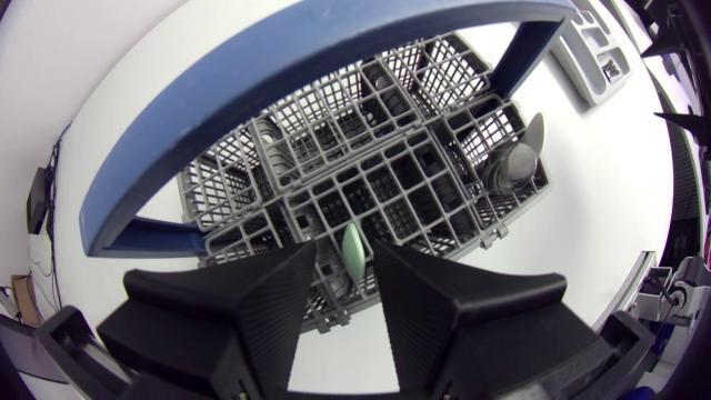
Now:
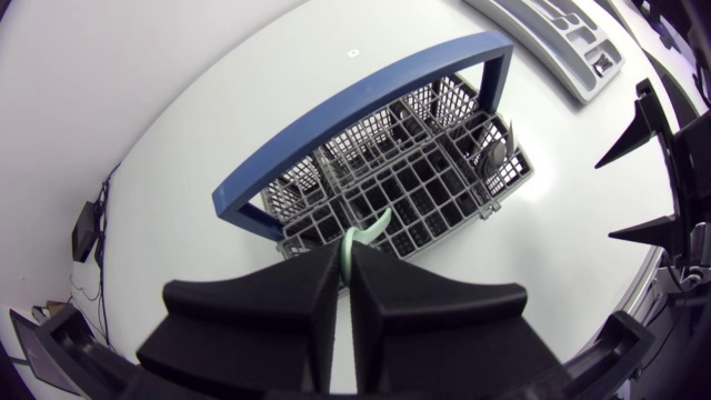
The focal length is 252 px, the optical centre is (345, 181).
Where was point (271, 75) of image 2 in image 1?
[233, 22]
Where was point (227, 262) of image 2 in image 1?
hidden
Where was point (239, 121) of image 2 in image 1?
hidden
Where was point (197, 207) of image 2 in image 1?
hidden
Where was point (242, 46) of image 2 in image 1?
out of view
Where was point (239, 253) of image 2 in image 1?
hidden
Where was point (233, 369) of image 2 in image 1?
on the gripper
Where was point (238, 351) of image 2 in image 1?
on the gripper
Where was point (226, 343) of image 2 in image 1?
on the gripper
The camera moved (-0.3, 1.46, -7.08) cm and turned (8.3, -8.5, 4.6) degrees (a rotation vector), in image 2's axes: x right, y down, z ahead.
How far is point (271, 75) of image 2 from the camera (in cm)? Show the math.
In image 1: (233, 22)
Lens distortion: too large to triangulate
Depth ≈ 44.4 cm
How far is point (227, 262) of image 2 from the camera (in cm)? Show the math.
In image 1: hidden, so can't triangulate
Depth ≈ 34.7 cm
